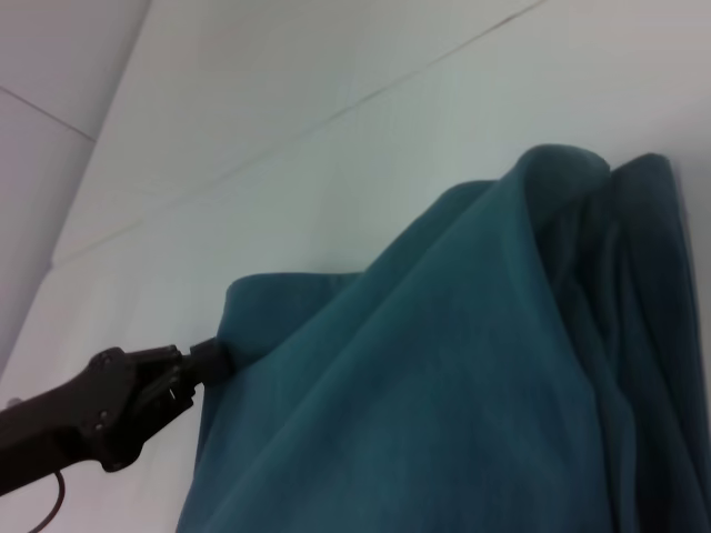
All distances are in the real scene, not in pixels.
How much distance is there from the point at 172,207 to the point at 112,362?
0.311 m

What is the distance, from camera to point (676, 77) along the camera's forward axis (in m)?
0.286

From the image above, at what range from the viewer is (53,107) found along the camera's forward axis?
0.958m

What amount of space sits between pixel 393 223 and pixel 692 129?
0.162 metres

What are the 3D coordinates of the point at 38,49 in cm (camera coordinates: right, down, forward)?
(-45.2, -30.8, 95.1)

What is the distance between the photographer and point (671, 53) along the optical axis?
293 mm

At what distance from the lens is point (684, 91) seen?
0.919 ft

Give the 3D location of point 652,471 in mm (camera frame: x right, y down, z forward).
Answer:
(94, 65, 219)

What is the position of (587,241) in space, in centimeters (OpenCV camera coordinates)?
(8.9, -1.1, 26.7)

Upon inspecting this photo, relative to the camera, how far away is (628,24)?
1.045 feet

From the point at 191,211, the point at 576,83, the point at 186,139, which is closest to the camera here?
the point at 576,83

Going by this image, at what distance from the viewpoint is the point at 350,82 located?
0.491 metres

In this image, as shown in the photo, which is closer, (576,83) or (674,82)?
(674,82)

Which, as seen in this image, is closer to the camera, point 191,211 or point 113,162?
point 191,211

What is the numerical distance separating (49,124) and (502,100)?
0.789 meters

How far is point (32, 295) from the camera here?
91.3 centimetres

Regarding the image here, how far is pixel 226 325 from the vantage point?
0.381 m

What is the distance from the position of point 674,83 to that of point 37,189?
2.828ft

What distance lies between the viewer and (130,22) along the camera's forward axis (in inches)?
41.79

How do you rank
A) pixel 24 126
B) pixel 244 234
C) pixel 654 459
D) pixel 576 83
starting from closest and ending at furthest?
1. pixel 654 459
2. pixel 576 83
3. pixel 244 234
4. pixel 24 126

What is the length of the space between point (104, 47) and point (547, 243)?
0.948 metres

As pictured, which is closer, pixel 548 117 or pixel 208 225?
pixel 548 117

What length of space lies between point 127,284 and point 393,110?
346 millimetres
